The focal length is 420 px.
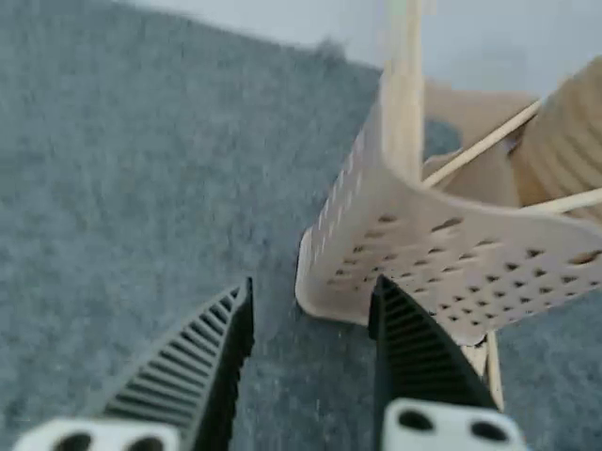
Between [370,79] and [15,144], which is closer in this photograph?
[15,144]

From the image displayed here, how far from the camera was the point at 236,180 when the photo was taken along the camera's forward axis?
13.26 inches

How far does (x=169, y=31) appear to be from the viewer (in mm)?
404

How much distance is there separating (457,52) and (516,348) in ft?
0.903

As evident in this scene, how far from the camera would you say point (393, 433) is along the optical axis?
0.233 feet

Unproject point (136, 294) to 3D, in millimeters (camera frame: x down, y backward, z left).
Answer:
(45, -277, 106)

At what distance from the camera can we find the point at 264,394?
26.3cm

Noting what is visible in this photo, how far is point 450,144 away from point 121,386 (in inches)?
15.08

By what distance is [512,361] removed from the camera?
307 millimetres

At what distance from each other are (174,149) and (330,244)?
174 mm

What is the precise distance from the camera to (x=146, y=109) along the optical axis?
35.4 centimetres

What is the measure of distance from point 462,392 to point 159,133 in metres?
0.317

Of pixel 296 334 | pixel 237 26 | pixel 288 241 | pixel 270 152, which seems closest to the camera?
pixel 296 334

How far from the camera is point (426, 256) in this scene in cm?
20.5

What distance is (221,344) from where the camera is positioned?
9.9 centimetres

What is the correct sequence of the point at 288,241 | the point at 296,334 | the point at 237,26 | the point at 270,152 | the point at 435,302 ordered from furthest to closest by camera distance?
the point at 237,26 → the point at 270,152 → the point at 288,241 → the point at 296,334 → the point at 435,302

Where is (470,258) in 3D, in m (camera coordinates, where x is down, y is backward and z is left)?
(0.015, -0.199, -0.080)

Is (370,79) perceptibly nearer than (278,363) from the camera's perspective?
No

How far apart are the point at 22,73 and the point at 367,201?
1.064ft

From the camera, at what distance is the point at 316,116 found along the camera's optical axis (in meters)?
0.387

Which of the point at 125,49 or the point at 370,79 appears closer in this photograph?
the point at 125,49

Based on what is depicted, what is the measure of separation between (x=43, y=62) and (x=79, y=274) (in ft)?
0.659

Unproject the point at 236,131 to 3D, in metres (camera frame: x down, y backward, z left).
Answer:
(-0.081, -0.361, 0.054)
